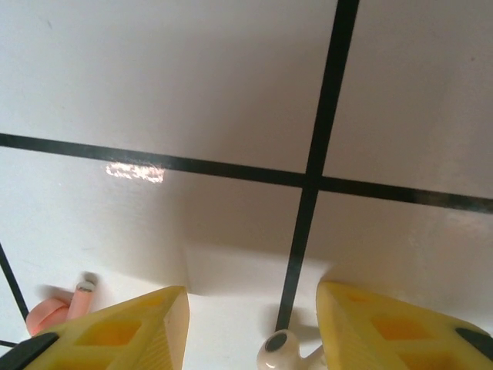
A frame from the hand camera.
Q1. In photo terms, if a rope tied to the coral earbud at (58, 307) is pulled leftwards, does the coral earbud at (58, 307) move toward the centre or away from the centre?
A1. Away from the centre.

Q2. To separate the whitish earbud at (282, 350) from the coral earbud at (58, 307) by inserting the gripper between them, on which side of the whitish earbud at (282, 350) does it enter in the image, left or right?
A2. Left.

